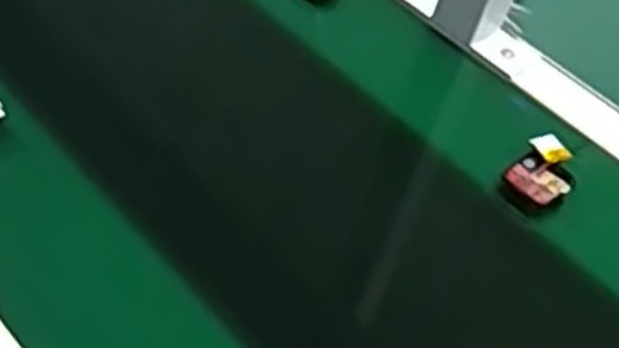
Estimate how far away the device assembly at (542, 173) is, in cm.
59.6
